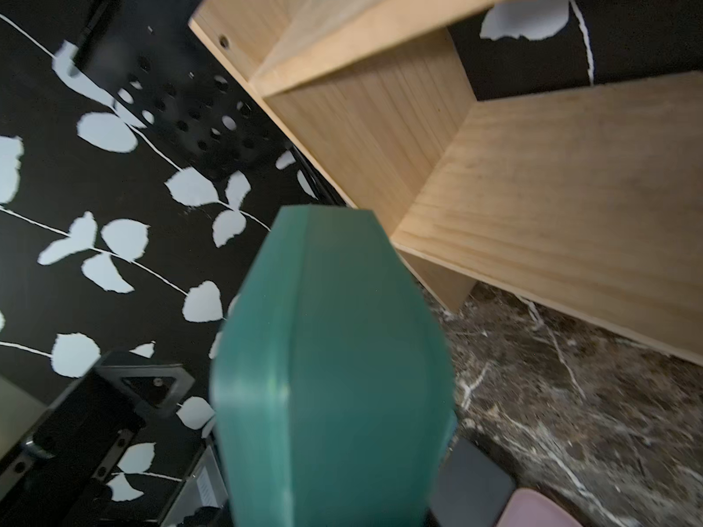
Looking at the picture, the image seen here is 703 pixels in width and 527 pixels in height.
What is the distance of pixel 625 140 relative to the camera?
0.863 ft

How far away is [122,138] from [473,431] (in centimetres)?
73.1

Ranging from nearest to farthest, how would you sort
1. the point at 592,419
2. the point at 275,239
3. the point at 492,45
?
the point at 275,239, the point at 592,419, the point at 492,45

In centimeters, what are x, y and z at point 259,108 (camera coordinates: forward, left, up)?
(44.3, 14.3, 22.0)

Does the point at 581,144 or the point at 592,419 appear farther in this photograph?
the point at 592,419

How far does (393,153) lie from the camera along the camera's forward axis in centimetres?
33.5

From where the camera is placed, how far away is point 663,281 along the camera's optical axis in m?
0.206

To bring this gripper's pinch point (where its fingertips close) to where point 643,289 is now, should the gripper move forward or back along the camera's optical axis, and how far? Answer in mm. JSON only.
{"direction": "forward", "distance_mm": 116}

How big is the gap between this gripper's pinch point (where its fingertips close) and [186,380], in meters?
0.152

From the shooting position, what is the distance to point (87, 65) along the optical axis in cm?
42.0

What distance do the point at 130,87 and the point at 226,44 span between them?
1.202 feet

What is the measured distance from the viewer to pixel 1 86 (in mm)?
405

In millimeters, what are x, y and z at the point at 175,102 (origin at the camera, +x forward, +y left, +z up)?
(458, 288, 243)

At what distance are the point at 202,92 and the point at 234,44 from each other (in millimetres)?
281

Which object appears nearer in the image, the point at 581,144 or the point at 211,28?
the point at 211,28

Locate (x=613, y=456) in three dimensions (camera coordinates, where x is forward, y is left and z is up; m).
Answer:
(0.333, -0.270, -0.188)

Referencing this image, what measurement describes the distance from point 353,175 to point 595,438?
1.226 feet

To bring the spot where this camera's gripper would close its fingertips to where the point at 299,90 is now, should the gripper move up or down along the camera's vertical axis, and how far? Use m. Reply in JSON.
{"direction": "up", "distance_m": 0.191}

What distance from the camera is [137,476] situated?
0.212 ft

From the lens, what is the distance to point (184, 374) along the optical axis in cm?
19.3

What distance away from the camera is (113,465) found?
0.199m

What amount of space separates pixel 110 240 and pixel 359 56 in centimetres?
61.0

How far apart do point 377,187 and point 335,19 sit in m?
0.199

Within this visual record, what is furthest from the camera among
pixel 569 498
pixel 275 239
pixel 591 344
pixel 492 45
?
pixel 492 45

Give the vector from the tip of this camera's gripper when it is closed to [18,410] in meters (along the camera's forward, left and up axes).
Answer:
(0.078, 0.212, -0.038)

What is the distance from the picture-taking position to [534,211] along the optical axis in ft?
0.915
